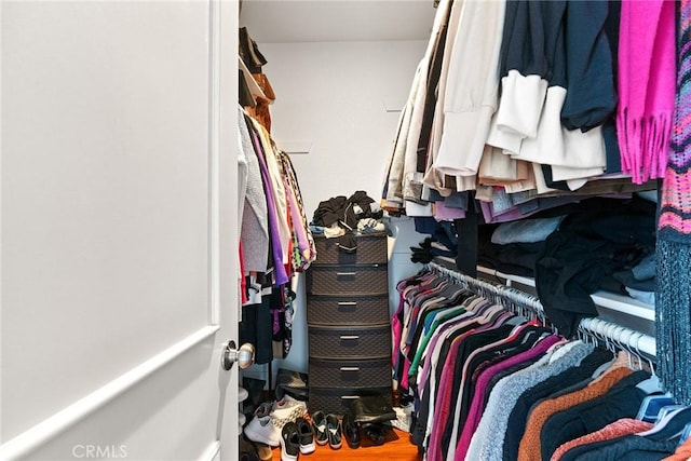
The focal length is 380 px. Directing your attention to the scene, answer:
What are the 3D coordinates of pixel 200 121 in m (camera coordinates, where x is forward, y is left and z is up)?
(0.65, 0.25, 0.18)

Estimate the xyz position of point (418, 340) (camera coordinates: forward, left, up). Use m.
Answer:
(1.49, -0.28, -0.43)

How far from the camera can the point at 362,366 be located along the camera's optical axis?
216cm

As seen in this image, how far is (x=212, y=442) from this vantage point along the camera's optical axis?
687 mm

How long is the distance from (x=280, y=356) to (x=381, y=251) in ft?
2.65

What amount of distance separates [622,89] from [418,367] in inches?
43.0

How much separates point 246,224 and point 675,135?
935 mm

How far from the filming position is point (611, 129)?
59cm

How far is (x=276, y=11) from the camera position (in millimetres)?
2160

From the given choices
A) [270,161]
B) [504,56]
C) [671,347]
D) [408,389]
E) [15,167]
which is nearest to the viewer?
[15,167]

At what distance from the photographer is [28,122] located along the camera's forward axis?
32 cm

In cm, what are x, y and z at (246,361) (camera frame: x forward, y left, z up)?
(75, 19, -26)

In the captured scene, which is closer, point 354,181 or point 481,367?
point 481,367

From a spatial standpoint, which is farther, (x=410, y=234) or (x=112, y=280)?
(x=410, y=234)

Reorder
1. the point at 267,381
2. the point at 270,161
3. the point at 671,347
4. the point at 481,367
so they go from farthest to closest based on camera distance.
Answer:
1. the point at 267,381
2. the point at 270,161
3. the point at 481,367
4. the point at 671,347

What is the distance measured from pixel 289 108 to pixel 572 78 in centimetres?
216

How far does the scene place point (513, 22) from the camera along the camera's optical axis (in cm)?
64

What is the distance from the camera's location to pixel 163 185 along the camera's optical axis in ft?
1.74

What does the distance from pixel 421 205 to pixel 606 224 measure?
0.62 metres

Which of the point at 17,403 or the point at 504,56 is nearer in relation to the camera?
the point at 17,403

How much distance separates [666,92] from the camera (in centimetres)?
53

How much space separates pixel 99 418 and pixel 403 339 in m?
1.43

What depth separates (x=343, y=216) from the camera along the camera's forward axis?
2.27 metres
